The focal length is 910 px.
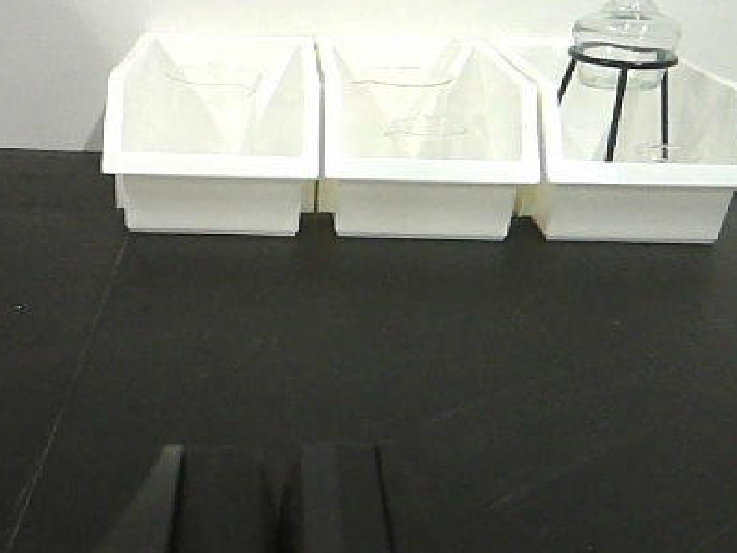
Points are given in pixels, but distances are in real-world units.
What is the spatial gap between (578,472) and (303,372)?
0.152 meters

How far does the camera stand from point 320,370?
50.9 centimetres

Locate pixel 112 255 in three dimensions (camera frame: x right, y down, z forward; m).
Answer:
(-0.179, -0.015, 0.630)

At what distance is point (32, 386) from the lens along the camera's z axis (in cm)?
46.8

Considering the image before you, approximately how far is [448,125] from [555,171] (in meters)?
0.161

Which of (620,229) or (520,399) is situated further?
(620,229)

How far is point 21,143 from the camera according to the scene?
2.784ft

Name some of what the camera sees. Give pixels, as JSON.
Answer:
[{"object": "glass flask", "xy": [622, 39]}]

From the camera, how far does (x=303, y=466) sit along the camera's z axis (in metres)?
0.104

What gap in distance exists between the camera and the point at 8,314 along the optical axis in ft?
1.768

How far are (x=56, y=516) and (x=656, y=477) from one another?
27.0 cm

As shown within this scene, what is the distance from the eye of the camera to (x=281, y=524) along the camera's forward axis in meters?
0.097

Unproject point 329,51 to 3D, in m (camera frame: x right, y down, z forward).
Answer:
(-0.034, -0.196, 0.800)

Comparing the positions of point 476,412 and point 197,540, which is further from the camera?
point 476,412

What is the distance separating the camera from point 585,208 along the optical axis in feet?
2.288

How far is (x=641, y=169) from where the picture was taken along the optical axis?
67.5 cm

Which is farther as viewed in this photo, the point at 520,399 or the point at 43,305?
the point at 43,305

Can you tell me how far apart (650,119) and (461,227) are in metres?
0.192
